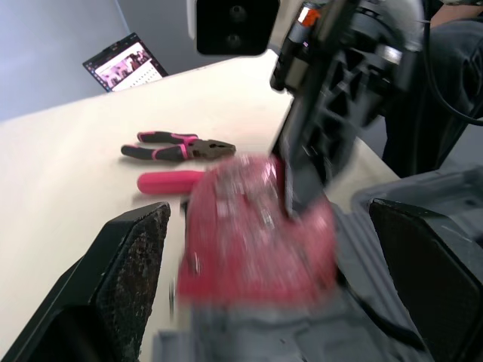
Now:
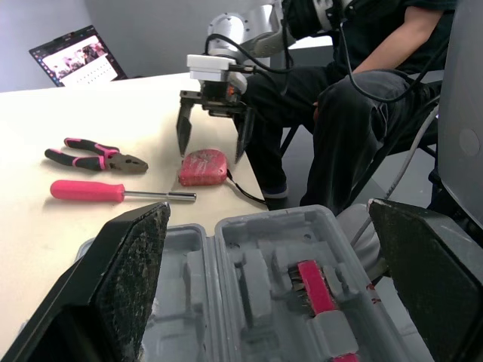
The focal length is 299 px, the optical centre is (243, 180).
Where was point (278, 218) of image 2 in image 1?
[429, 182]
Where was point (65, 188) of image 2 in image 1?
[151, 181]
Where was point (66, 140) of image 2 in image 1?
[139, 135]
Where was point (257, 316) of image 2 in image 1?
hidden
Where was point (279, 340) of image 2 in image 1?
out of view
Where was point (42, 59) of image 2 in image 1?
[95, 71]
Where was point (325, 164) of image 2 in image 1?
[405, 137]
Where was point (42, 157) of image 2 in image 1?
[119, 155]
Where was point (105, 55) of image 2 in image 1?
[149, 60]
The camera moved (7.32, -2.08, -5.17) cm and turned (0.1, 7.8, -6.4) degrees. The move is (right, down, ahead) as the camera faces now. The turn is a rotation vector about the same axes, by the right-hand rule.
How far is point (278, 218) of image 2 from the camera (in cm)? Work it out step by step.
Match in image 1: (429, 182)
Lens distortion: small
Corrected for the turn = (429, 182) rotated by (-0.1, -7.8, 6.4) degrees = (375, 199)
Parallax in x = 375 - 278 = 97 px
Pixels from centre = 375 - 243 = 132 px
Depth = (focal length × move right - pixels from centre × move ahead) / parallax = (299 × 7.32 - 132 × (-5.17)) / 97 = (2188.68 - (-682.44)) / 97 = 2871.12 / 97 = 29.6 cm
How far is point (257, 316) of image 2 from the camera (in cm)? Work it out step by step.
Match in image 1: hidden, so can't triangulate
Estimated depth ≈ 22.0 cm
